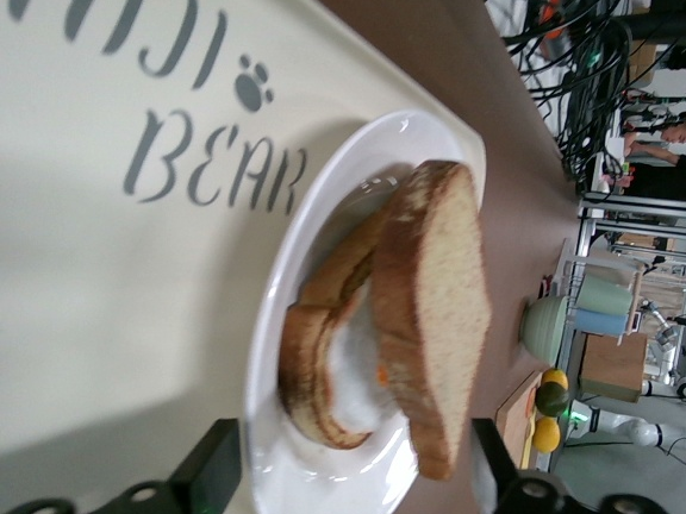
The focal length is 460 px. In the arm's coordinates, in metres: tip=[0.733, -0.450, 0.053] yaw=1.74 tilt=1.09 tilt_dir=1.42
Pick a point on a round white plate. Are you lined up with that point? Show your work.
Round white plate: pixel (316, 491)
Where the gripper would land if lowered vertically: (270, 400)
Error right in the picture ≈ 0.020 m
Error up in the picture ≈ -0.067 m
Picture right, in the arm's axes = (cos(yaw), sin(yaw)) = (cos(1.74), sin(1.74)) = (-0.168, 0.986)
Picture up, in the arm's axes = (-sin(yaw), cos(yaw)) = (-0.986, -0.168)
Move = error right * picture right + error up * picture up = 0.020 * (-0.168, 0.986) + (-0.067) * (-0.986, -0.168) = (0.063, 0.031) m
New position = tip + move = (0.733, -0.450) + (0.063, 0.031) = (0.796, -0.419) m
Length of the move = sqrt(0.063^2 + 0.031^2) = 0.070 m
Lined up (within 0.02 m)? 0.070 >= 0.02, so no
